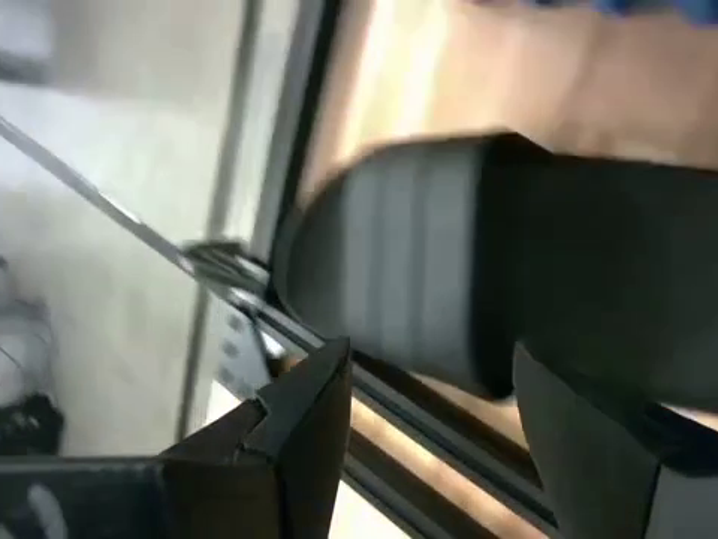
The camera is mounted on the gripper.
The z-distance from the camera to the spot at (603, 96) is 19.4 centimeters.
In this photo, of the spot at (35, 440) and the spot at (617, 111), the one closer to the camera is the spot at (617, 111).
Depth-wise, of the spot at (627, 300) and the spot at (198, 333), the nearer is the spot at (627, 300).
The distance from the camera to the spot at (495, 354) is 19.5 centimeters.
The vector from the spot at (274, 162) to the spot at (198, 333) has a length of 197.9 centimeters.
